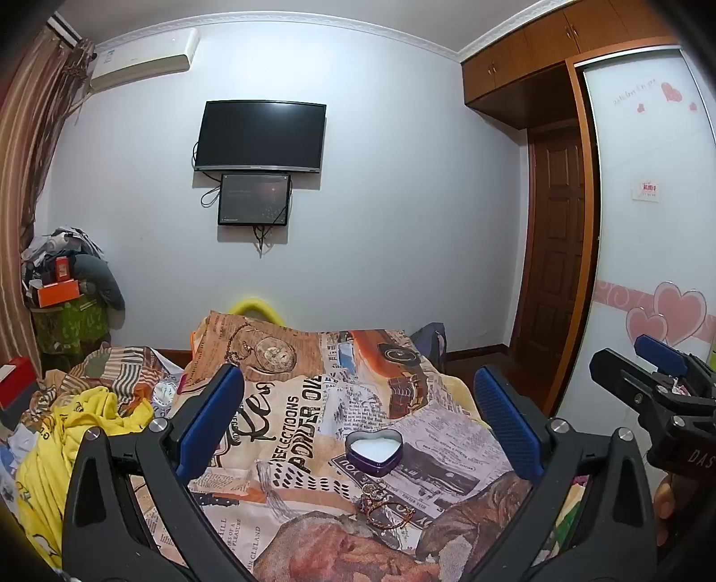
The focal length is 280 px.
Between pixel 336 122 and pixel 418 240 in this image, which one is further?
pixel 418 240

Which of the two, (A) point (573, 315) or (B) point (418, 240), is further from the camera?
(B) point (418, 240)

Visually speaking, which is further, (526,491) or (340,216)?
(340,216)

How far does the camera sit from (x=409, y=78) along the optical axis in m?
1.50

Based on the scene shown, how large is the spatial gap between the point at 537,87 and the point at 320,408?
79.79 inches

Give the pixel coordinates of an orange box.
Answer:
[58,291]

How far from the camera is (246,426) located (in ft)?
1.45

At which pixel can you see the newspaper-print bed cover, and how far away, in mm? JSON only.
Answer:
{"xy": [295, 416], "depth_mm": 499}

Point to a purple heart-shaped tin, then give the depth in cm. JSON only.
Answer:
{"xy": [373, 451], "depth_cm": 41.3}

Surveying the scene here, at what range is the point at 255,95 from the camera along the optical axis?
4.157 ft

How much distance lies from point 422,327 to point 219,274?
1.32 meters

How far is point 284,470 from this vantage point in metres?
0.32

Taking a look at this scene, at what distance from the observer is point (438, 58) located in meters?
1.52

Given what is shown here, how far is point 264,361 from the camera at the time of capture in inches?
28.78

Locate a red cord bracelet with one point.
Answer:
(388, 511)

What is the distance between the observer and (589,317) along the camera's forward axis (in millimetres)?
949

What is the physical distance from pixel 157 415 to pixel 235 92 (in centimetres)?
168.2

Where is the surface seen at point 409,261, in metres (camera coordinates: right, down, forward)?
(0.333, -0.182, 1.786)

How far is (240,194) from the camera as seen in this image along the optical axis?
1326 mm

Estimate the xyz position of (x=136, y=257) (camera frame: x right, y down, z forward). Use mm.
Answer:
(-1333, -190, 1245)

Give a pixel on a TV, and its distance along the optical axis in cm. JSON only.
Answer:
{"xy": [262, 134], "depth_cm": 128.9}

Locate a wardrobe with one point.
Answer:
(648, 223)

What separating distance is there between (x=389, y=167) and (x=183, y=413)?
5.772 feet
